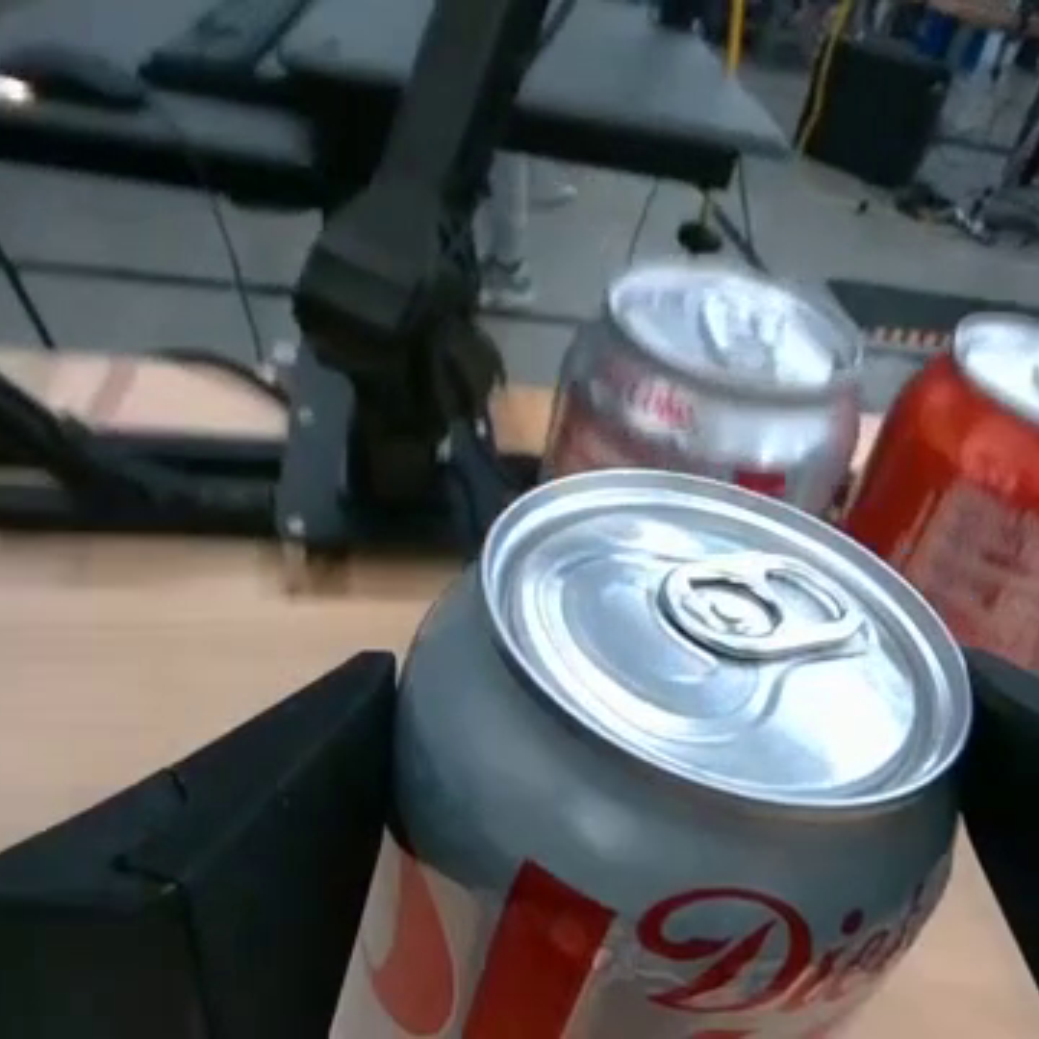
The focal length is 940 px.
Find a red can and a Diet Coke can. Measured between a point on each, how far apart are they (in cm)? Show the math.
Red can: at (1014, 506), depth: about 19.2 cm
Diet Coke can: at (688, 702), depth: about 8.7 cm
Gap in the image plane: about 8.1 cm
Depth gap = 19.2 - 8.7 = 10.5 cm
Straight-line distance = sqrt(gap in the image plane^2 + depth gap^2) = sqrt(8.1^2 + 10.5^2) = 13.3 cm
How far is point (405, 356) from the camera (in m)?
0.446
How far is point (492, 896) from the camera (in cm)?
8.5
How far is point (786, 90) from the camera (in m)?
4.576
